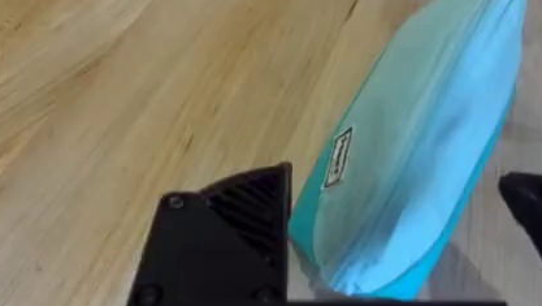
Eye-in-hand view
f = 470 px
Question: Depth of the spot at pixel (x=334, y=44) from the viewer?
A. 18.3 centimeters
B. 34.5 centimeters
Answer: B

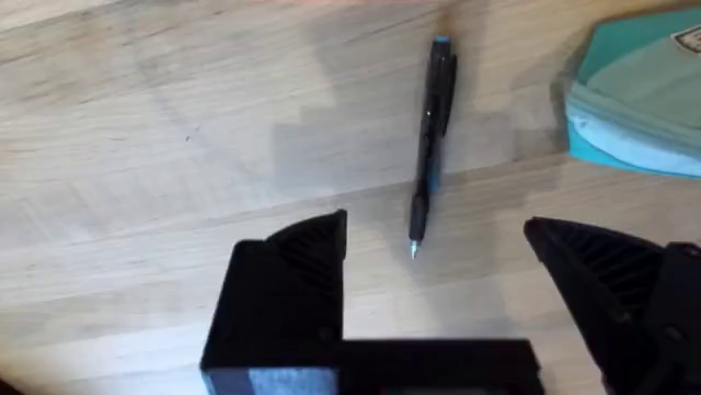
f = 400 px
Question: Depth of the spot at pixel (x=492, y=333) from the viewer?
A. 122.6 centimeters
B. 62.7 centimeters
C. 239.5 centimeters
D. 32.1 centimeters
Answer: D

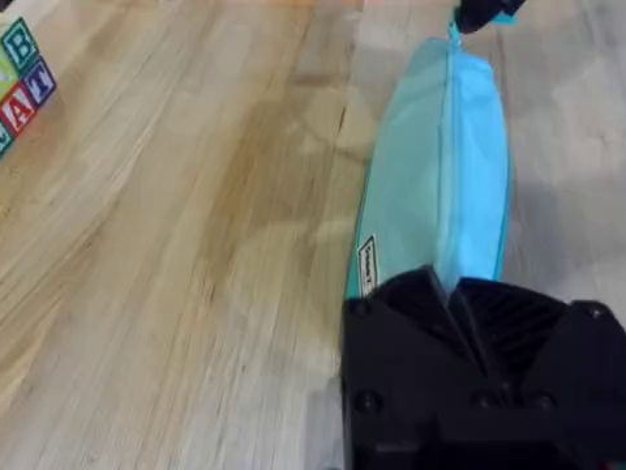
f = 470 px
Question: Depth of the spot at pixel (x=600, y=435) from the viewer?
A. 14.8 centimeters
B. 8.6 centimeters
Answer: B

